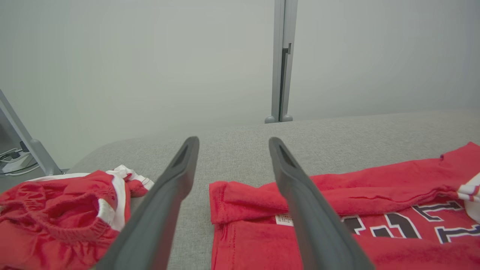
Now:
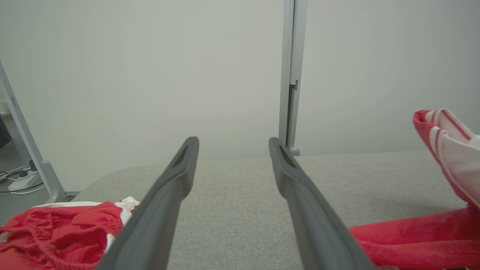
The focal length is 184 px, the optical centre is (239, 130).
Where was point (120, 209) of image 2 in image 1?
[112, 176]
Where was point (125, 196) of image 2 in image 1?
[117, 165]
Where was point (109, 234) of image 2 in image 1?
[101, 199]
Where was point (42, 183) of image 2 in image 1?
[36, 163]
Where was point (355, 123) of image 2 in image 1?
[348, 87]
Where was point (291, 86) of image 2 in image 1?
[284, 50]
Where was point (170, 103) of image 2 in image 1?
[157, 73]
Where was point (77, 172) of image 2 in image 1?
[69, 150]
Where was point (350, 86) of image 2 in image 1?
[344, 48]
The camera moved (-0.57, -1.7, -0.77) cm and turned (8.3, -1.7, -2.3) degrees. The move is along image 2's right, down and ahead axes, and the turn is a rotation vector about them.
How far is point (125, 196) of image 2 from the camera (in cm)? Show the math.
Same point in image 1: (117, 165)
Lens distortion: small
Without the rotation = (117, 165) rotated by (-8.3, 1.7, 2.3) degrees = (119, 188)
Shift in y = 188 - 196 = -8 px, too small to triangulate
Estimated depth ~ 34.1 cm
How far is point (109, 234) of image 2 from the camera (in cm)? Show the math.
Same point in image 1: (101, 199)
Lens distortion: small
Without the rotation = (101, 199) rotated by (-8.3, 1.7, 2.3) degrees = (97, 223)
Shift in x = 97 - 109 = -12 px
Pixels from centre = 97 - 239 = -142 px
Depth = (focal length * move right - pixels from centre * move ahead) / shift = (184 * (-0.57) - (-142) * (-0.77)) / (-12) = (-104.88 - 109.34) / (-12) = -214.22 / (-12) = 17.9 cm
